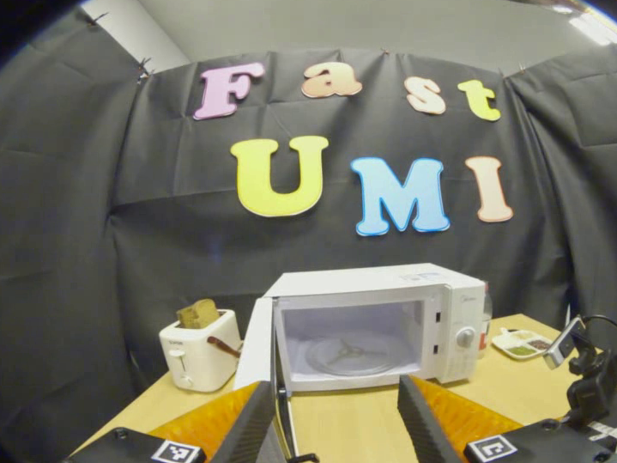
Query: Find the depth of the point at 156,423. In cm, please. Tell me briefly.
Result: From where the picture was taken, the point at 156,423 is about 35.4 cm away.
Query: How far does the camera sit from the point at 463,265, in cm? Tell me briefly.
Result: The point at 463,265 has a depth from the camera of 91.9 cm.
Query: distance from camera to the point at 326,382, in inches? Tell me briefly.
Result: The distance between the lens and the point at 326,382 is 19.7 in.
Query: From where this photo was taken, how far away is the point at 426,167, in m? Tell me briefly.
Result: The estimated depth of the point at 426,167 from the camera is 0.974 m.
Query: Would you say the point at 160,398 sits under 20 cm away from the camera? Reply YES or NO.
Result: NO
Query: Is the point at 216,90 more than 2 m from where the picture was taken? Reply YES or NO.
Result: NO
